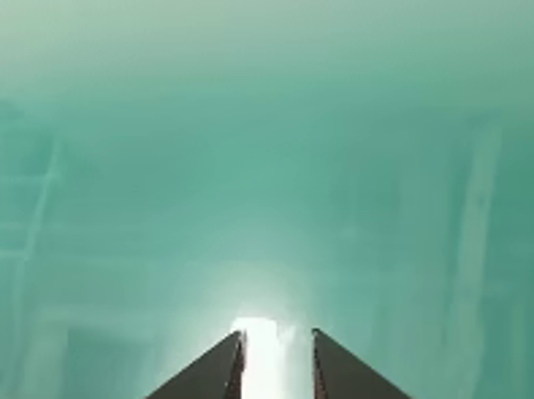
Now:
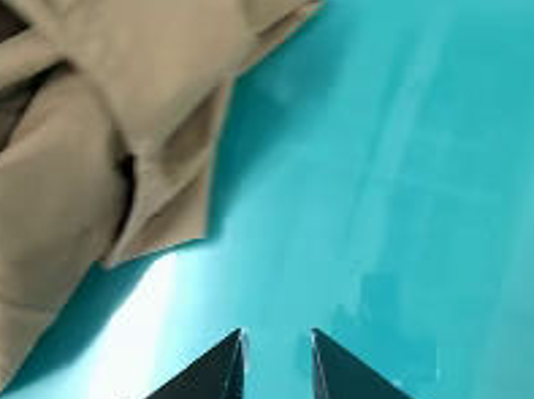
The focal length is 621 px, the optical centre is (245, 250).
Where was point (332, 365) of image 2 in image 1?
on the gripper
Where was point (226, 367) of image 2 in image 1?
on the gripper
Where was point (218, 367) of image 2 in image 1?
on the gripper
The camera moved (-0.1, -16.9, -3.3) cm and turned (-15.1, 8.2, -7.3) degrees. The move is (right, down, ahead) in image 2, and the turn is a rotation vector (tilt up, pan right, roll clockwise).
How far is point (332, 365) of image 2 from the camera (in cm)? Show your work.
Match in image 1: it moves with the camera, so can't triangulate
Estimated depth ~ 14.0 cm
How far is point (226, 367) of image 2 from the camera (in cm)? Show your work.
Match in image 1: it moves with the camera, so can't triangulate
Estimated depth ~ 13.9 cm
